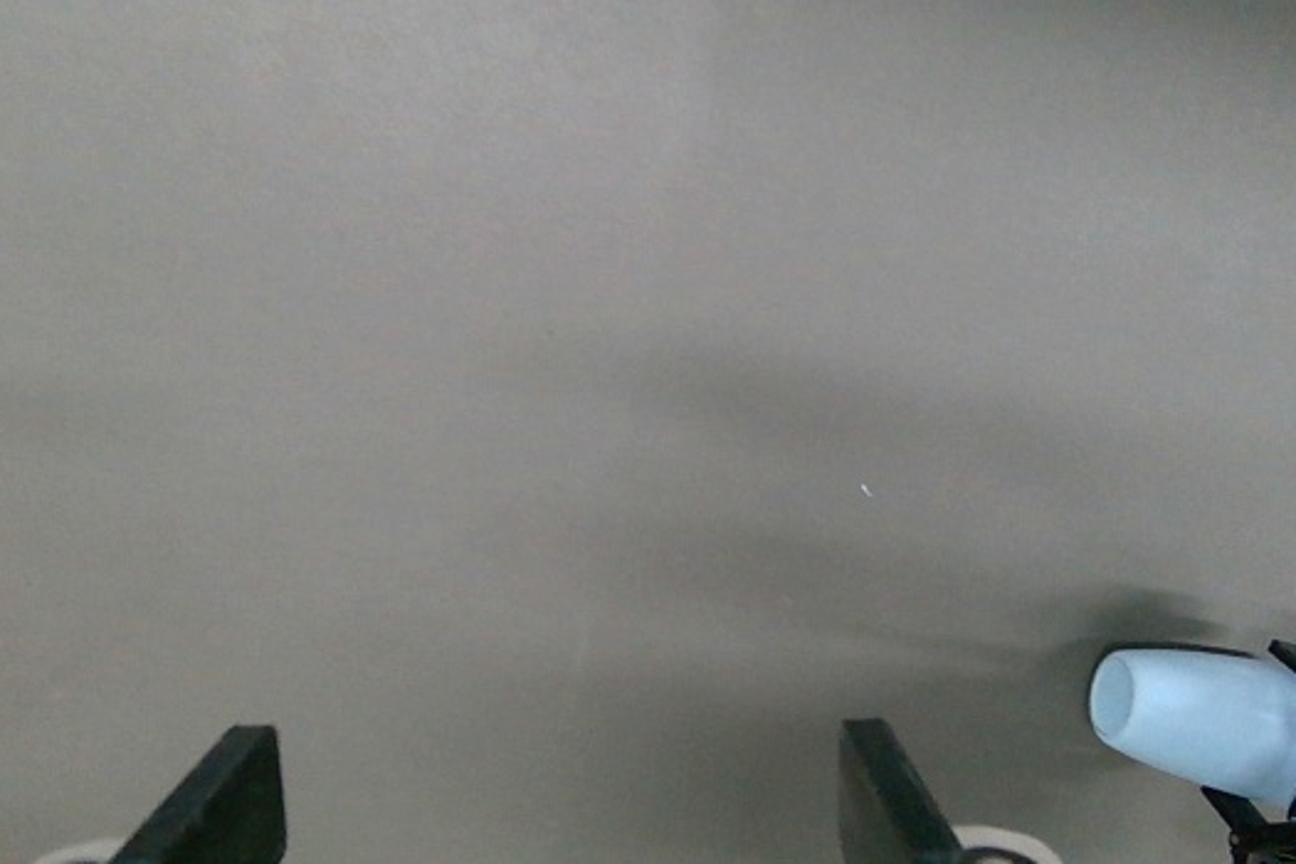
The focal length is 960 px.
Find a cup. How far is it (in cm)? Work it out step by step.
Location: (1198, 717)
Opposite edges: (1185, 779), (1222, 653)
Size in pixels = sqrt((1222 - 1185)^2 + (779 - 653)^2) = 131 px
True size: about 7.1 cm
Depth = focal length * true size / size in pixels = 960 * 7.1 / 131 = 52.0 cm
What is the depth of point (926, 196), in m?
0.478
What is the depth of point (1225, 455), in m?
0.519
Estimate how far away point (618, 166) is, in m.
0.474
